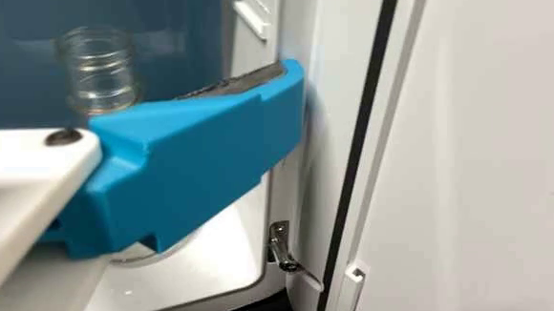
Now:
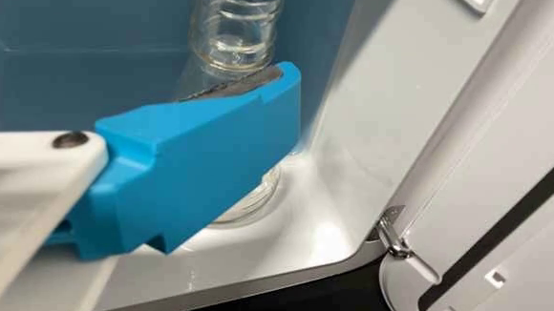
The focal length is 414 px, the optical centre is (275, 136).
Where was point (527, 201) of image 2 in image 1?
[345, 192]
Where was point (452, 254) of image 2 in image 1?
[321, 257]
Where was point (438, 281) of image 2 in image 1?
[322, 289]
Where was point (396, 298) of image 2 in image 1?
out of view
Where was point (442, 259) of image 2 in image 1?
[318, 265]
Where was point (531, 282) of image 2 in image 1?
[379, 271]
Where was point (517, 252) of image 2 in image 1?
[361, 243]
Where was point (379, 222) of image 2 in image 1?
[270, 240]
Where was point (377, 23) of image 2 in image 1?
[232, 63]
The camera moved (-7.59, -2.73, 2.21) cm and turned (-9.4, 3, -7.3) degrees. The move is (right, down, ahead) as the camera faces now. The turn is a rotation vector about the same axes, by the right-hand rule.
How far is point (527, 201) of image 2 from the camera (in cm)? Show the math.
In image 1: (345, 192)
Lens distortion: small
Corrected for the turn = (345, 192) rotated by (9.4, -3, 7.3) degrees = (319, 131)
Parallax in x = 319 − 527 = -208 px
Pixels from centre = 319 − 275 = 44 px
Depth = (focal length × move right − pixels from centre × move ahead) ÷ parallax = (414 × (-7.59) − 44 × 2.21) ÷ (-208) = (-3142.26 − 97.24) ÷ (-208) = -3239.5 ÷ (-208) = 15.6 cm
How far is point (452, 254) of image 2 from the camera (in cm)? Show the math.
In image 1: (321, 257)
Lens distortion: small
Corrected for the turn = (321, 257) rotated by (9.4, -3, 7.3) degrees = (287, 189)
Parallax in x = 287 − 452 = -165 px
Pixels from centre = 287 − 275 = 12 px
Depth = (focal length × move right − pixels from centre × move ahead) ÷ parallax = (414 × (-7.59) − 12 × 2.21) ÷ (-165) = (-3142.26 − 26.52) ÷ (-165) = -3168.78 ÷ (-165) = 19.2 cm
